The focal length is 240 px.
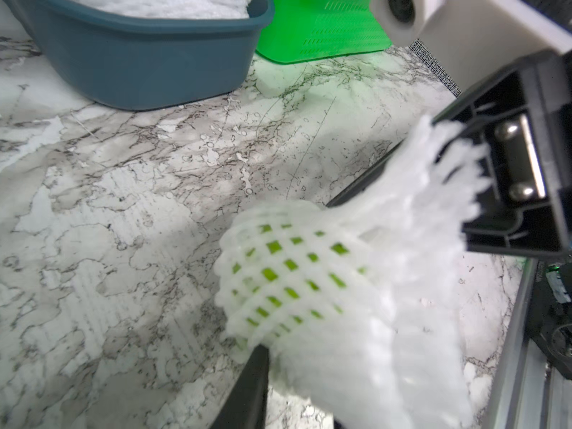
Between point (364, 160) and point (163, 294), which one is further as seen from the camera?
point (364, 160)

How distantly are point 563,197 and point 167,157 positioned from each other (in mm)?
198

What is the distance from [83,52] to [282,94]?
0.532ft

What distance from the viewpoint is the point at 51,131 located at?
0.149m

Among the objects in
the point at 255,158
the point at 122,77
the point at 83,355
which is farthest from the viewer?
the point at 255,158

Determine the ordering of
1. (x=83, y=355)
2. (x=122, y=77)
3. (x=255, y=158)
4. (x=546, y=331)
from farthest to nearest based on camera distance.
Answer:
(x=546, y=331)
(x=255, y=158)
(x=122, y=77)
(x=83, y=355)

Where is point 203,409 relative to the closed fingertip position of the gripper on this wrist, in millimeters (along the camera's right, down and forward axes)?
(-43, 35, 20)

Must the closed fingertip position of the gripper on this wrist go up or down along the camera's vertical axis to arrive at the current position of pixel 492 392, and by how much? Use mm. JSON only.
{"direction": "down", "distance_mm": 78}

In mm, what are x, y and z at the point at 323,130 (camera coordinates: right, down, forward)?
(39, -82, 250)

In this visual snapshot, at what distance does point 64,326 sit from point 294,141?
0.194 m

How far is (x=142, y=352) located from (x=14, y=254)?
73mm

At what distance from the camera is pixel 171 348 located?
0.121m

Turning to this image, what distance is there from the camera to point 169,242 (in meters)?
0.144

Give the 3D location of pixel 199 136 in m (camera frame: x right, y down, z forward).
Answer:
(-0.066, -0.056, 0.188)

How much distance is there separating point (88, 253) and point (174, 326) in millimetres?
56

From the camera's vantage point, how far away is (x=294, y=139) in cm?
22.7

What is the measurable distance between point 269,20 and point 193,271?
172mm

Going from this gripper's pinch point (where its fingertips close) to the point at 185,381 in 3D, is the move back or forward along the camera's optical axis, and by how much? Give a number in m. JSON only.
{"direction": "forward", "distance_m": 0.023}

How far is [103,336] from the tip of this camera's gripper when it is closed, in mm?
91

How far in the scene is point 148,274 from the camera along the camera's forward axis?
132mm

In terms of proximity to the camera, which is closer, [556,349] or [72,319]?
[72,319]

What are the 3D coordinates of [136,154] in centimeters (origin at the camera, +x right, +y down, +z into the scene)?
(-9.8, -3.7, 16.2)

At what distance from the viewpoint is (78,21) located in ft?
0.391

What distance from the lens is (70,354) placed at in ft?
0.354

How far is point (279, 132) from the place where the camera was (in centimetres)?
22.3

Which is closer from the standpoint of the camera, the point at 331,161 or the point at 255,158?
the point at 255,158

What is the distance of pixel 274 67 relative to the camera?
26.8cm
